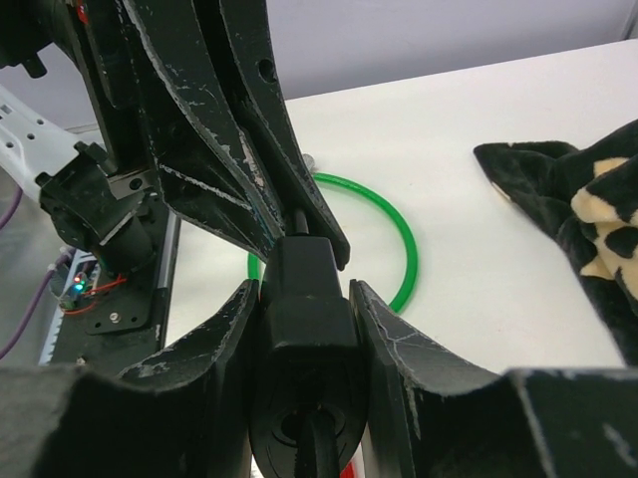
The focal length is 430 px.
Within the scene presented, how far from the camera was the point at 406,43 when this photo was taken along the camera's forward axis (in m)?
0.67

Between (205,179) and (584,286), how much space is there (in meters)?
0.38

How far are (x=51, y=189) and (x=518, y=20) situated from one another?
2.226 feet

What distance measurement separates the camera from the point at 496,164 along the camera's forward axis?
51.7 centimetres

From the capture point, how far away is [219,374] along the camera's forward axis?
77 mm

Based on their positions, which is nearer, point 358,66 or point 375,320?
point 375,320

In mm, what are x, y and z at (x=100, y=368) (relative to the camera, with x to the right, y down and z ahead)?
(-217, 129, 422)

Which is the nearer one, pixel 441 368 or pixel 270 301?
pixel 441 368

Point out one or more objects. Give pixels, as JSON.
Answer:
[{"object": "black cable lock", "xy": [301, 349]}]

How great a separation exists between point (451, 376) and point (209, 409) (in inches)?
1.57

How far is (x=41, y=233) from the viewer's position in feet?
1.84

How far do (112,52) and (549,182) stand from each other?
1.507 ft

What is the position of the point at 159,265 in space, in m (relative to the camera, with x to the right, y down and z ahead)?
(-0.182, 0.030, 0.490)

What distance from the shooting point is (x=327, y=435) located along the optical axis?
3.64 inches

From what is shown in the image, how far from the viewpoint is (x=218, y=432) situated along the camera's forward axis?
0.08 m

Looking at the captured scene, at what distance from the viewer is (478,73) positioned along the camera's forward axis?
0.66 m

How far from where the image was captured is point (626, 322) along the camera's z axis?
36.4 centimetres

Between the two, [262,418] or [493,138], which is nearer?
[262,418]
